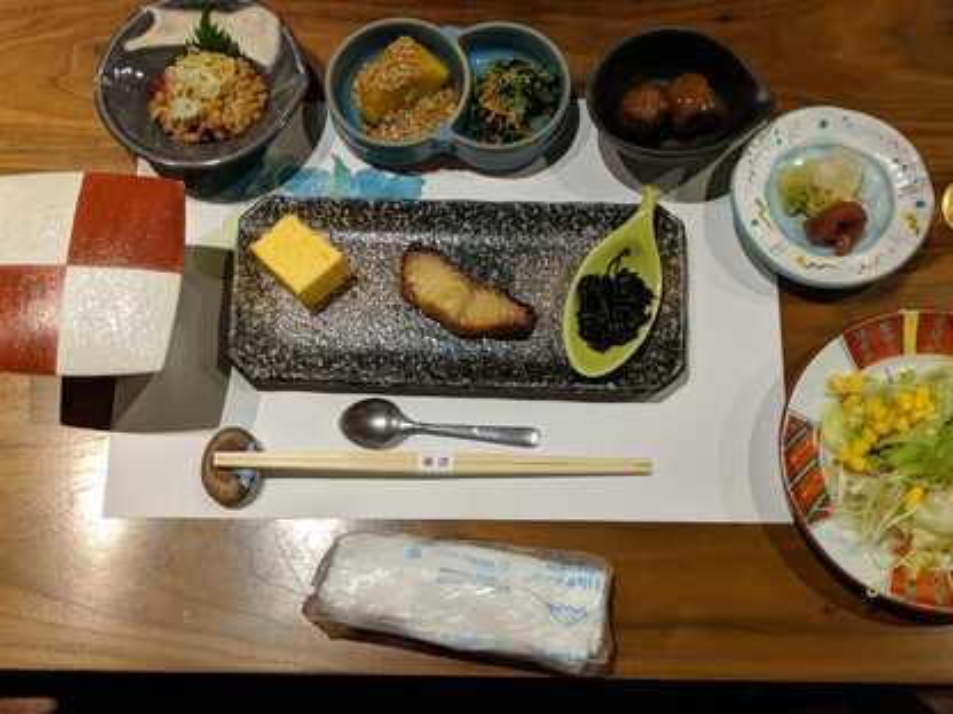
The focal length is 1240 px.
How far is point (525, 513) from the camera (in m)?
0.683
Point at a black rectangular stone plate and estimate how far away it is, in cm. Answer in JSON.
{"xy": [420, 344], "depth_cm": 70.9}
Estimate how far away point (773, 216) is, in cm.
70.5
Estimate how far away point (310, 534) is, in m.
0.688
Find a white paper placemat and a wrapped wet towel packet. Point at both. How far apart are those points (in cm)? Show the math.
White paper placemat: at (667, 429), depth ≈ 69.0 cm
Wrapped wet towel packet: at (470, 598), depth ≈ 65.6 cm
Difference in the image plane ≈ 14.2 cm
Depth difference = 69.0 - 65.6 = 3.4 cm
Straight-line distance = √(difference in the image plane² + depth difference²) = √(14.2² + 3.4²) = 14.6 cm
